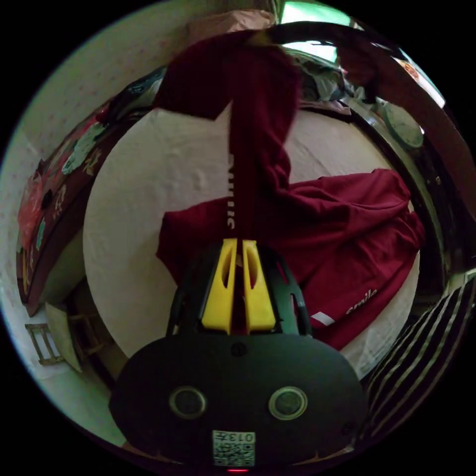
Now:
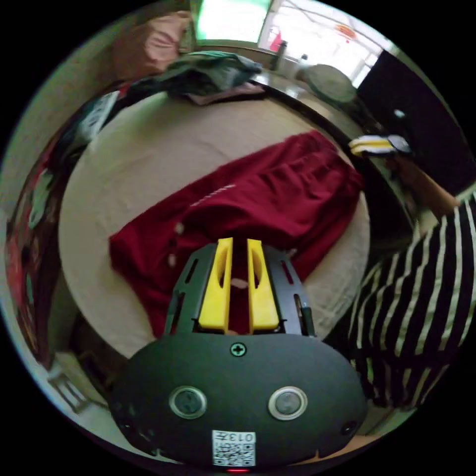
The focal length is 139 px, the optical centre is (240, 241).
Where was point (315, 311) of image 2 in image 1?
[364, 355]
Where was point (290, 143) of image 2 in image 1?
[377, 176]
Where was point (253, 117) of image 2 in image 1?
[341, 137]
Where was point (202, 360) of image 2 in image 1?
on the gripper
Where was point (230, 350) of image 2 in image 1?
on the gripper
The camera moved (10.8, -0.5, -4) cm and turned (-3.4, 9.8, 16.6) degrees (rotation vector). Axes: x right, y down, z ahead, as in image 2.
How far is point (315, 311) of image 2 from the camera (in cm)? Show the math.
Match in image 1: (364, 355)
Lens distortion: too large to triangulate
Depth ≈ 22.9 cm
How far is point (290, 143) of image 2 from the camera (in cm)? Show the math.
Match in image 1: (377, 176)
Lens distortion: too large to triangulate
Depth ≈ 29.6 cm
